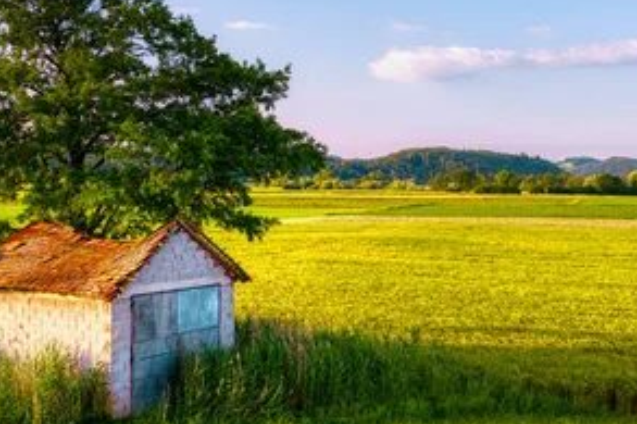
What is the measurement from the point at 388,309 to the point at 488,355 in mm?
8127

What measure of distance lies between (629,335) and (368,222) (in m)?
55.4

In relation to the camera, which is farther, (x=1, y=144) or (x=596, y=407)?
(x=1, y=144)

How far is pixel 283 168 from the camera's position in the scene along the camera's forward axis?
20364 mm

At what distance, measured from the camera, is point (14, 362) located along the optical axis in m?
16.6

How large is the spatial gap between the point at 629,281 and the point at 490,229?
112 ft

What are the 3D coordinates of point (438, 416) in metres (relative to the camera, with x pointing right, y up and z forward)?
(2.45, -4.16, 16.62)

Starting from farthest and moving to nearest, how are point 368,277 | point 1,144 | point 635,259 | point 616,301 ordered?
point 635,259
point 368,277
point 616,301
point 1,144

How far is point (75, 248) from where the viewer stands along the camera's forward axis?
17235 mm

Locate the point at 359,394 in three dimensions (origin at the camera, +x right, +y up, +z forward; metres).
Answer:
(0.88, -3.82, 17.12)

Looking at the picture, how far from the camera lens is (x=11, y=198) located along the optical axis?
21.2 metres

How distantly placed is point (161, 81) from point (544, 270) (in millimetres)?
26719

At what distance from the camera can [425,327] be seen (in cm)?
2600

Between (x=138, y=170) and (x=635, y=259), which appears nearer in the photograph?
(x=138, y=170)

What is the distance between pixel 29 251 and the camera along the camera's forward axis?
17.8 meters

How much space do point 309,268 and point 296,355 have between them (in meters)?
25.6

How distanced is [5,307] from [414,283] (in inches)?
876

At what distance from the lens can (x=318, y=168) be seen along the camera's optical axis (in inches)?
837

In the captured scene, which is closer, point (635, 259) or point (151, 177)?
point (151, 177)

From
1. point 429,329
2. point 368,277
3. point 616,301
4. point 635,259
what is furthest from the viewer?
point 635,259

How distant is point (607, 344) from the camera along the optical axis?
76.0 feet

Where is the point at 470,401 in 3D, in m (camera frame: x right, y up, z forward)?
(3.21, -3.97, 17.06)

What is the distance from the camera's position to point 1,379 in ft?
53.3
